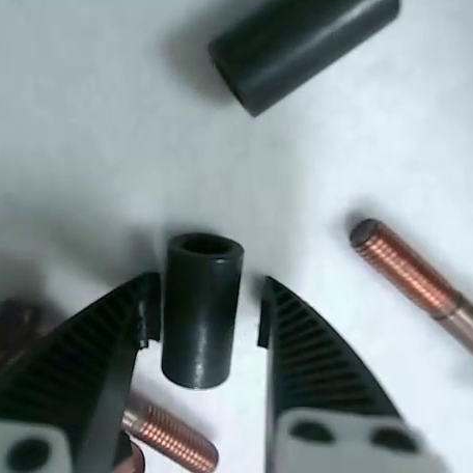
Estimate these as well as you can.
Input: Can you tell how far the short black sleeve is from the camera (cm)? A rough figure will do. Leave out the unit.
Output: 10
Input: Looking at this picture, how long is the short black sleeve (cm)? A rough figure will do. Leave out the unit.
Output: 4
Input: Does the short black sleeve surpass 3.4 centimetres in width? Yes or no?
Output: No.
